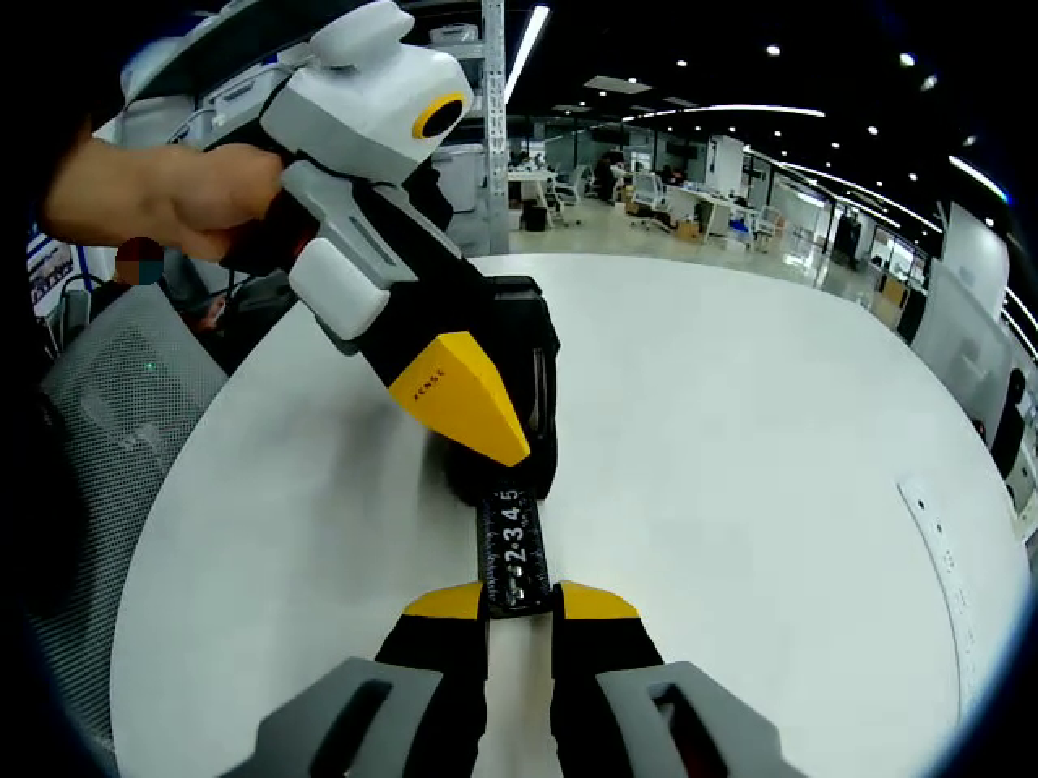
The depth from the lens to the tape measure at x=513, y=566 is 11.5 centimeters.
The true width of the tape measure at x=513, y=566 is 2.3 centimeters.
